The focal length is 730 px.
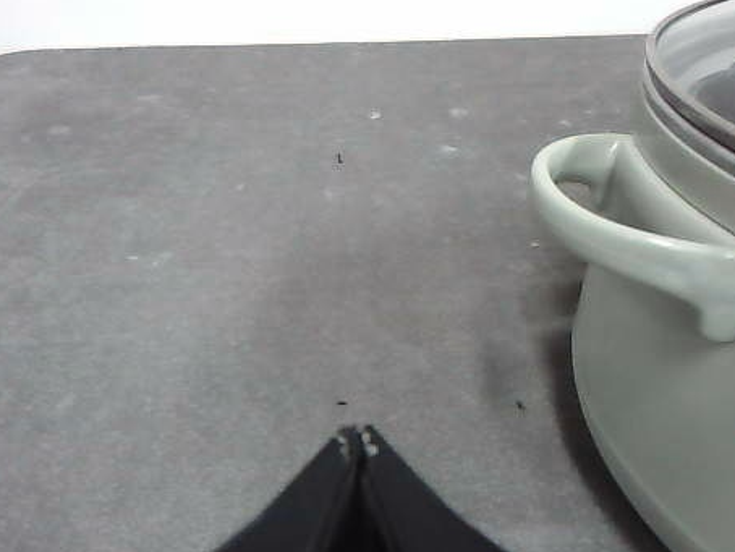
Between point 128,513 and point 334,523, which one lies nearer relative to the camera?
point 334,523

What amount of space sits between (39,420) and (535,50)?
582 mm

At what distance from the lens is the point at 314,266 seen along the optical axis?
397 millimetres

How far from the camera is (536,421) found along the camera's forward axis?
29.7 centimetres

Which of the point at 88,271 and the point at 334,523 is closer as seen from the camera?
the point at 334,523

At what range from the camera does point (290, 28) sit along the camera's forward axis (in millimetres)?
747

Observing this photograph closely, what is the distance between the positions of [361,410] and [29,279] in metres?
0.202

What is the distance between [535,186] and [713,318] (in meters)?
0.055

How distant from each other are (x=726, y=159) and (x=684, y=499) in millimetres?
94

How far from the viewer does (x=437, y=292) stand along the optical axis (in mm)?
375

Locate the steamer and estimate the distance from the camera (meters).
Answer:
(734, 447), 0.186 meters

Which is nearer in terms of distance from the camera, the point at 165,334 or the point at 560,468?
the point at 560,468

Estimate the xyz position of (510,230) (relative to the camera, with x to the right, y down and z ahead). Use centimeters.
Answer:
(8.3, -2.6, 42.7)

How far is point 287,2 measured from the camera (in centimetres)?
73.4

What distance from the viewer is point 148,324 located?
353 mm

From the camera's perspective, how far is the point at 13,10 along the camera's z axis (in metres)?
0.722

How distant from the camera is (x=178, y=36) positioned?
744mm

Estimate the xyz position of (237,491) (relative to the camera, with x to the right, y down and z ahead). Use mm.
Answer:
(-48, 79, 267)
